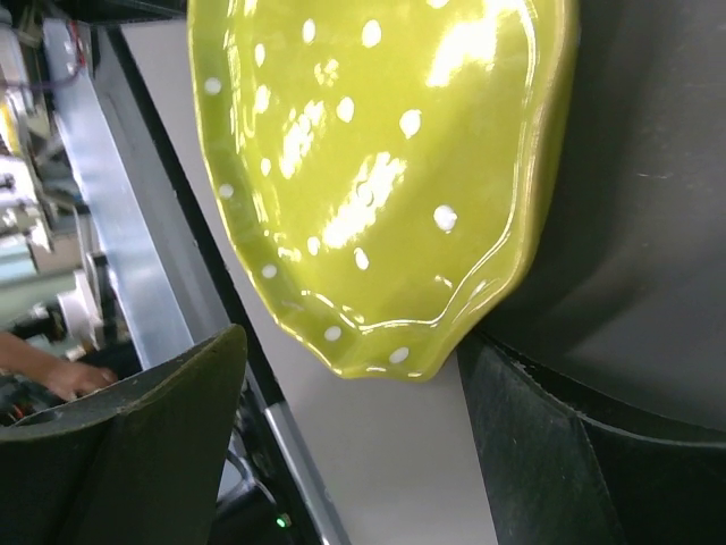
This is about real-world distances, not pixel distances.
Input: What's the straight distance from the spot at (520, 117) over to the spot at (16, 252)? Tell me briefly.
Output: Around 366.7 centimeters, point to point.
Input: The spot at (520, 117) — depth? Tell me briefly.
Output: Approximately 10.3 centimeters.
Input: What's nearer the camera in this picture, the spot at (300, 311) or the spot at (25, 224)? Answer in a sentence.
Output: The spot at (300, 311) is nearer the lens.
